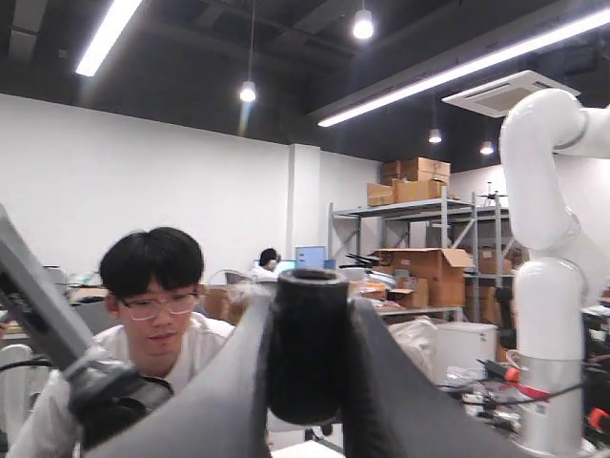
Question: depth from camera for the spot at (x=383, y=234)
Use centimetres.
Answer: In camera coordinates, the spot at (x=383, y=234) has a depth of 526.6 cm.

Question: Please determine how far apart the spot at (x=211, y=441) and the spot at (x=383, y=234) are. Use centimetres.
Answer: The estimated distance from the spot at (x=383, y=234) to the spot at (x=211, y=441) is 528.4 cm.

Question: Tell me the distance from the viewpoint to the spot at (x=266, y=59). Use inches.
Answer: The spot at (x=266, y=59) appears at a camera distance of 175.3 in.

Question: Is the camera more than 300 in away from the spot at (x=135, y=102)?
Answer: no

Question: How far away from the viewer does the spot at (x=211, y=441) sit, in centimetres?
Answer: The spot at (x=211, y=441) lies at roughly 6.2 cm from the camera.

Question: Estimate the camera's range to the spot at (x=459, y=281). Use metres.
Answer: From the viewpoint of this photo, the spot at (x=459, y=281) is 3.613 m away.

